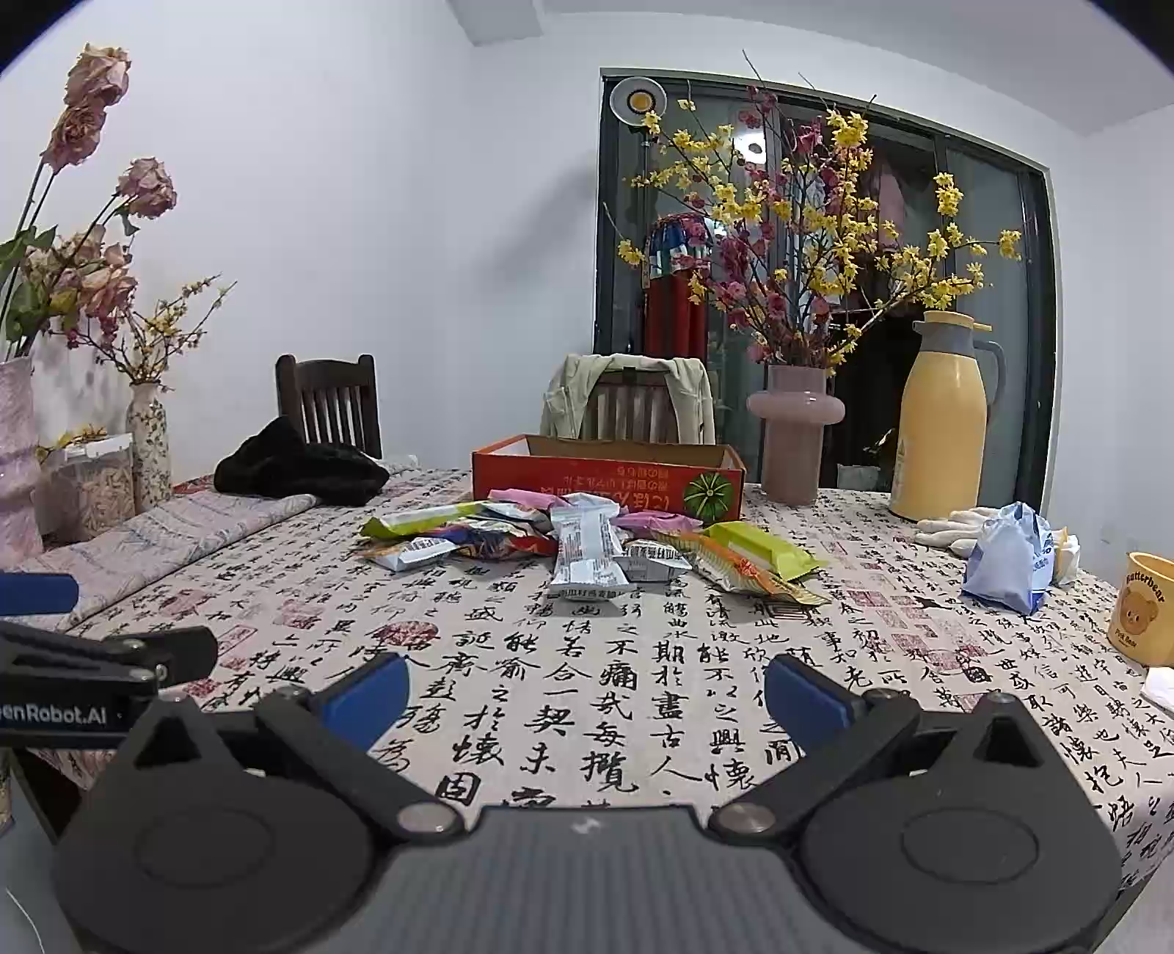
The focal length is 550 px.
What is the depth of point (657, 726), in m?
0.26
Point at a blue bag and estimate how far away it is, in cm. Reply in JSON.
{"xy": [1010, 558], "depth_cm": 37.8}
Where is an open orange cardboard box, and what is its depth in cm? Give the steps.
Position in the image: (610, 478)
Edge pixels: (472, 469), (744, 484)
Size in pixels = sqrt((744 - 472)^2 + (484 - 469)^2) = 272 px
Real size ≈ 32.0 cm
Distance = focal length * real size / size in pixels = 550 * 32.0 / 272 = 64.7 cm
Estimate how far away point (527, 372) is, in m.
2.10
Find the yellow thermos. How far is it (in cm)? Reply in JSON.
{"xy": [943, 426], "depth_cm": 62.3}
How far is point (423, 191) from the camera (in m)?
1.58
